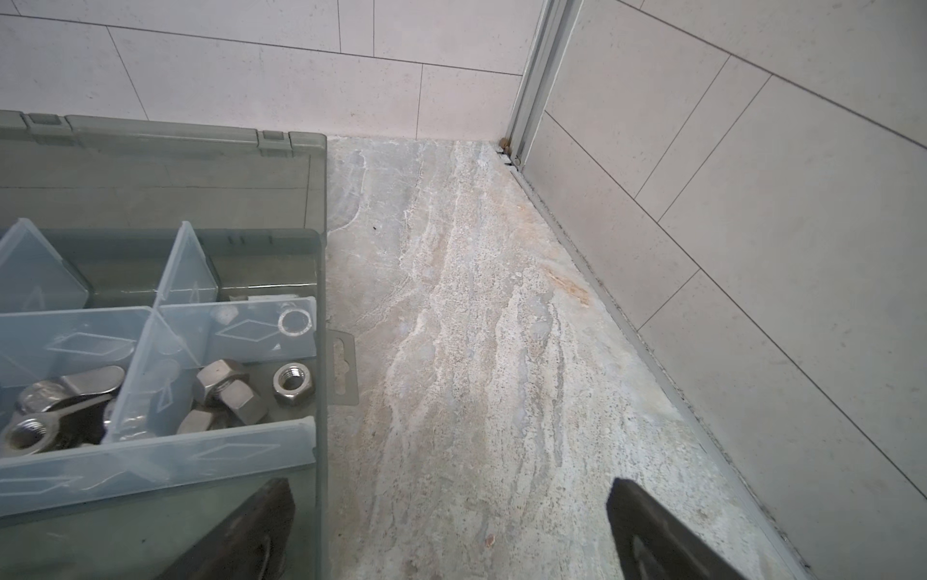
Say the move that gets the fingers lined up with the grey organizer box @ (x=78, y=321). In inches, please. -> 6.6 inches left, 0.7 inches up.
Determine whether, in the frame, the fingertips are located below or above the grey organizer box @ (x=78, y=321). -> Below.
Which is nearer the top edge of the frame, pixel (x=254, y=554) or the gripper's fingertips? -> The gripper's fingertips.
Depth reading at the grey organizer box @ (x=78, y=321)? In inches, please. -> 5.9 inches.
